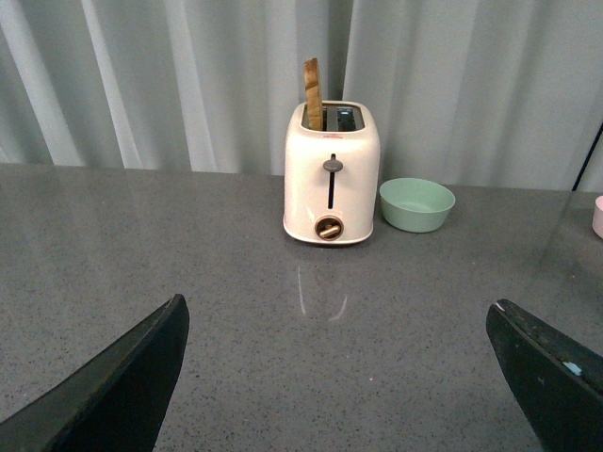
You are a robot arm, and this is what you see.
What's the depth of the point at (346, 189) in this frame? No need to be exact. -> Its depth is about 49 cm.
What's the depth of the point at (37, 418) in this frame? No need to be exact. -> Its depth is about 6 cm.
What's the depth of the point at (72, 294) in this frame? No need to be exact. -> Its depth is about 47 cm.
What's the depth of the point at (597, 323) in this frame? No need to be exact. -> Its depth is about 43 cm.
